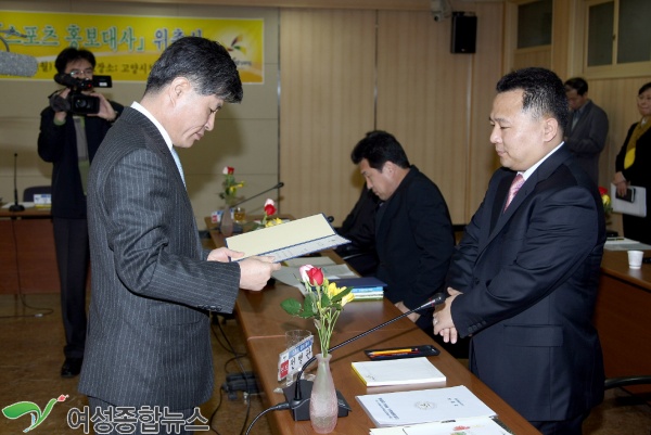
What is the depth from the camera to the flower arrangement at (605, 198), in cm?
429.1
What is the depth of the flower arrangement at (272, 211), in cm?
430.5
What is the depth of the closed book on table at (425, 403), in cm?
176.9
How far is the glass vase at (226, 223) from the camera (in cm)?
454.7
